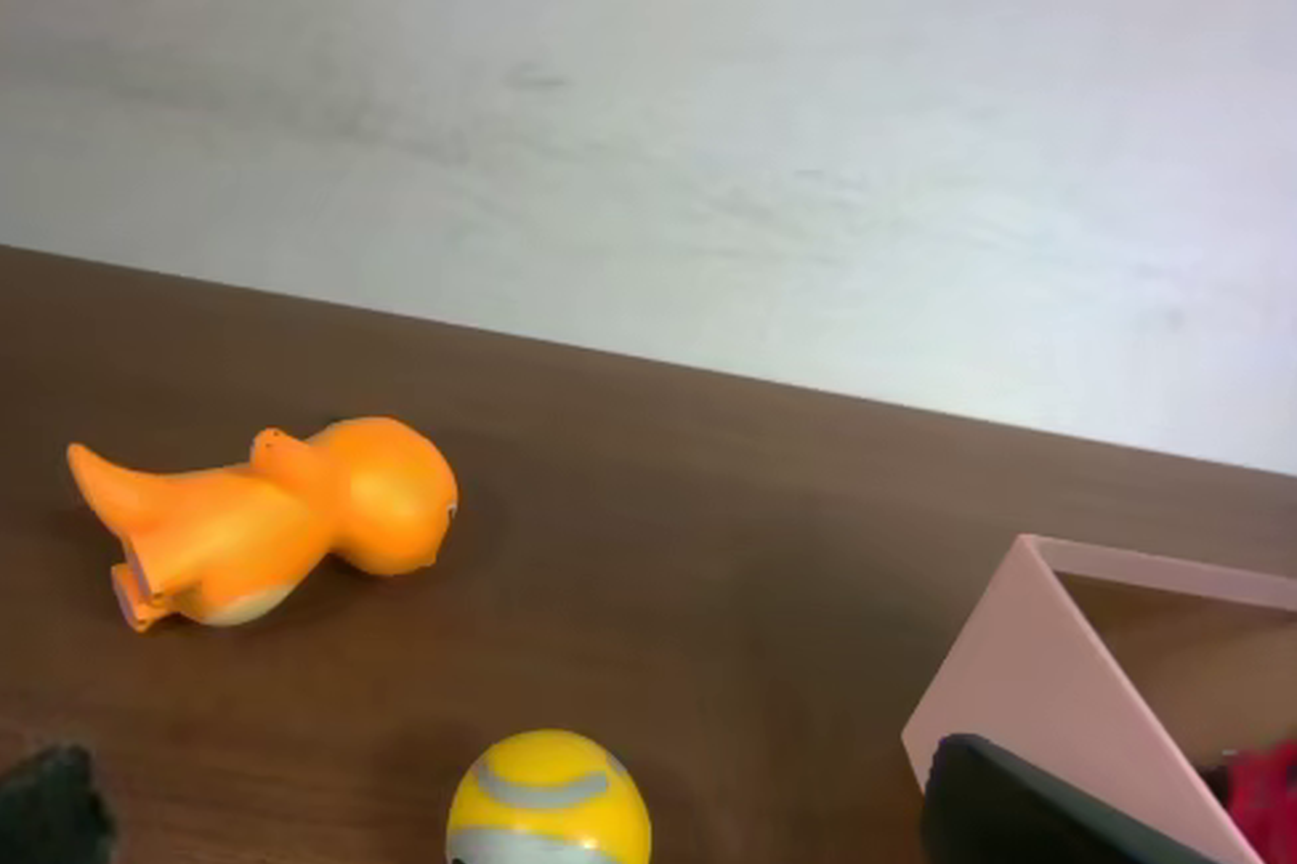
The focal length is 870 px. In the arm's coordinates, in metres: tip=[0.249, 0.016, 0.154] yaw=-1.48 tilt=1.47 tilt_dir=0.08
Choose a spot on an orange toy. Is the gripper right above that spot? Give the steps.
Orange toy: at (229, 530)
Going straight down, the gripper lands: below the image
Offset right in the image: about -0.088 m
Offset up in the image: about 0.187 m
Image right, in the arm's axes = (cos(yaw), sin(yaw)) = (cos(-1.48), sin(-1.48)) = (0.091, -0.996)
Image up, in the arm's axes = (-sin(yaw), cos(yaw)) = (0.996, 0.091)
Move = offset right * image right + offset up * image up = -0.088 * (0.091, -0.996) + 0.187 * (0.996, 0.091) = (0.178, 0.105) m
New position = tip + move = (0.249, 0.016) + (0.178, 0.105) = (0.427, 0.121) m
Distance to move = sqrt(0.178^2 + 0.105^2) = 0.207 m
Lined up (within 0.02 m)? 0.207 >= 0.02, so no
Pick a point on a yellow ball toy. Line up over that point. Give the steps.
Yellow ball toy: at (548, 836)
Going straight down, the gripper lands: below the image
Offset right in the image: about 0.025 m
Offset up in the image: about 0.079 m
Image right, in the arm's axes = (cos(yaw), sin(yaw)) = (cos(-1.48), sin(-1.48)) = (0.091, -0.996)
Image up, in the arm's axes = (-sin(yaw), cos(yaw)) = (0.996, 0.091)
Move = offset right * image right + offset up * image up = 0.025 * (0.091, -0.996) + 0.079 * (0.996, 0.091) = (0.081, -0.018) m
New position = tip + move = (0.249, 0.016) + (0.081, -0.018) = (0.330, -0.002) m
Distance to move = sqrt(0.081^2 + (-0.018)^2) = 0.083 m
Lined up to begin with (within 0.02 m)? 0.083 >= 0.02, so no
